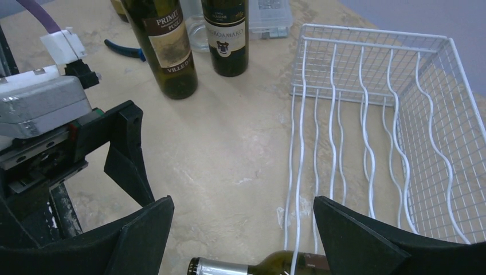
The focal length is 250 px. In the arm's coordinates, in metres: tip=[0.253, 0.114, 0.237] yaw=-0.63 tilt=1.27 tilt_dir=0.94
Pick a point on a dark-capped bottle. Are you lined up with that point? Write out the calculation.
Dark-capped bottle: pixel (314, 263)
Going straight down, the gripper lands at: (245, 250)
Gap right in the picture ≈ 0.074 m
Gap up in the picture ≈ -0.023 m
Picture right, in the arm's axes = (cos(yaw), sin(yaw)) = (cos(-0.63), sin(-0.63)) = (0.808, -0.589)
Picture up, in the arm's axes = (-sin(yaw), cos(yaw)) = (0.589, 0.808)
Move = gap right · picture right + gap up · picture up = 0.074 · (0.808, -0.589) + (-0.023) · (0.589, 0.808) = (0.046, -0.062) m
Target = tip + move = (0.253, 0.114) + (0.046, -0.062) = (0.299, 0.052) m
Length of the move = √(0.046² + (-0.062)²) = 0.077 m
Lined up (within 0.02 m)? 0.077 ≥ 0.02, so no
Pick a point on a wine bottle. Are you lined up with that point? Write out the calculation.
Wine bottle: pixel (156, 18)
Going straight down, the gripper lands at: (245, 250)
Gap right in the picture ≈ -0.115 m
Gap up in the picture ≈ 0.259 m
Picture right, in the arm's axes = (cos(yaw), sin(yaw)) = (cos(-0.63), sin(-0.63)) = (0.808, -0.589)
Picture up, in the arm's axes = (-sin(yaw), cos(yaw)) = (0.589, 0.808)
Move = gap right · picture right + gap up · picture up = -0.115 · (0.808, -0.589) + 0.259 · (0.589, 0.808) = (0.060, 0.277) m
Target = tip + move = (0.253, 0.114) + (0.060, 0.277) = (0.313, 0.391) m
Length of the move = √(0.060² + 0.277²) = 0.283 m
Lined up (within 0.02 m)? 0.283 ≥ 0.02, so no
